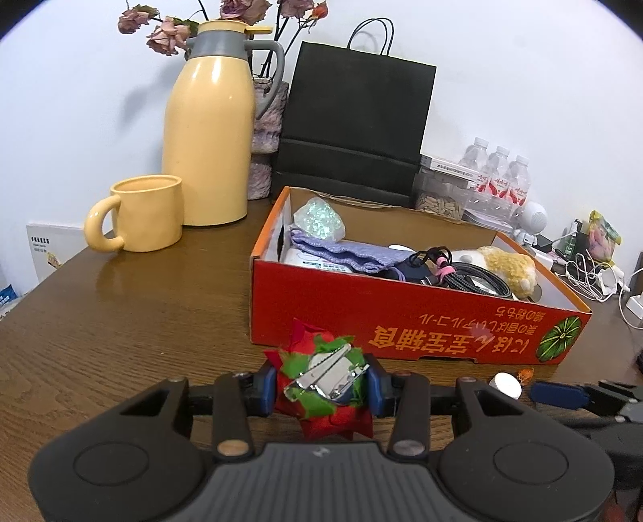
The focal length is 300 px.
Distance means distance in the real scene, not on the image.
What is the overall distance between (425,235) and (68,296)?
17.73 inches

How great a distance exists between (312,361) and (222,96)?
0.37 m

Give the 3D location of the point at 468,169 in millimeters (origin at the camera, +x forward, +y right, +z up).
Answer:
(451, 260, 213)

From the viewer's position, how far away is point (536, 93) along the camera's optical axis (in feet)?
1.54

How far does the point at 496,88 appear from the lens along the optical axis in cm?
48.4

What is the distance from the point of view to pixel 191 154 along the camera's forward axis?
1.122 ft

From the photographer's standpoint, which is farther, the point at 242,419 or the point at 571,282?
the point at 571,282

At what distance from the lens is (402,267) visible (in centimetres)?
28.9

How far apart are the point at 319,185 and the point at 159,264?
33.2 centimetres

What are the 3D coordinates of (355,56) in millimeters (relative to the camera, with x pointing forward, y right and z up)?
(411, 61, 418)

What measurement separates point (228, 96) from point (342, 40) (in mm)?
347

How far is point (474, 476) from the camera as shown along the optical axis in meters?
0.05

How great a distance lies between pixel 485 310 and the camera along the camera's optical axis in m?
0.20

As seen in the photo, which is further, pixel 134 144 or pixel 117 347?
pixel 134 144

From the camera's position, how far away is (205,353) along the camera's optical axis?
20.2 centimetres

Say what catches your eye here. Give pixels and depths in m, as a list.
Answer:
- red cardboard box [402,317]: 0.201 m
- yellow jug [209,133]: 0.336 m
- black paper bag [354,117]: 0.465 m

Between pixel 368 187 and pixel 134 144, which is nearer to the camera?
pixel 368 187

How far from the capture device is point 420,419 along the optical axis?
7.2 cm
